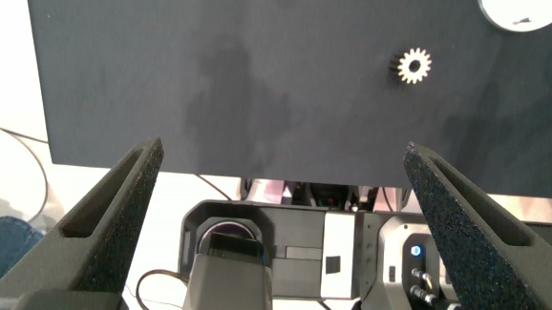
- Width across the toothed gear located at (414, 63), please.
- 4.1 cm.
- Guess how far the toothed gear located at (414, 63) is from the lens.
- 38.4 cm.
